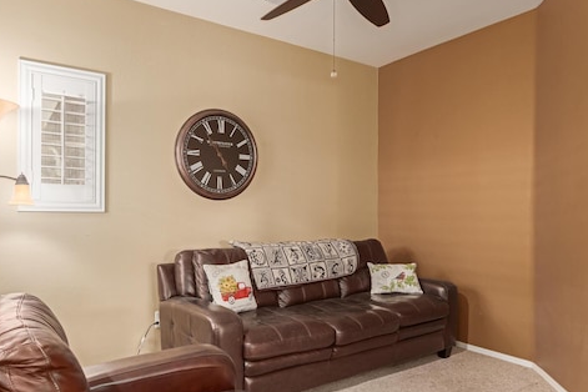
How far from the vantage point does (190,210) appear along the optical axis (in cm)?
357

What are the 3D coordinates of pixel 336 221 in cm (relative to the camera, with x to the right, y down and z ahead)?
(44, 27, 451)

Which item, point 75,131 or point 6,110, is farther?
point 75,131

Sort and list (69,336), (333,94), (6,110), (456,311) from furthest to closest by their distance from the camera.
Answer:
(333,94) > (456,311) > (69,336) > (6,110)

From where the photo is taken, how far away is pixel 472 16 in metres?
3.69

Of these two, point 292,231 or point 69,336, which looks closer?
point 69,336

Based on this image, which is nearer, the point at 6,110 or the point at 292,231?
the point at 6,110

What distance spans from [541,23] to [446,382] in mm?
2826

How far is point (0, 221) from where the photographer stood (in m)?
2.77

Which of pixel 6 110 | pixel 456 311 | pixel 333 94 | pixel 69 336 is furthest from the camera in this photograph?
pixel 333 94

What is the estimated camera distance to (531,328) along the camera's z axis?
3.49 metres

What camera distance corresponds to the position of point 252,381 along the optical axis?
259 cm

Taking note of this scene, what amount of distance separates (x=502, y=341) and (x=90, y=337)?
3298 mm

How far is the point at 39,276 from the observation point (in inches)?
113

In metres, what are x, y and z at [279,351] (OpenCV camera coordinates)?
(-0.09, 0.96, 2.64)

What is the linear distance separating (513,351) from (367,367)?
4.53 feet

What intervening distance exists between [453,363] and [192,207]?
98.2 inches

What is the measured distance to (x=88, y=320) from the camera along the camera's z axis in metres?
3.06

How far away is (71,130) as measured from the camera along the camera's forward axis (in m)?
3.06

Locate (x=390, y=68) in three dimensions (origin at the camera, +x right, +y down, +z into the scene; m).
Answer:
(1.03, -1.38, 4.77)

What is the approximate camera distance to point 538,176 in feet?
11.3

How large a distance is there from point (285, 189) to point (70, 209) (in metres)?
1.88

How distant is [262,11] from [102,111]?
149 cm
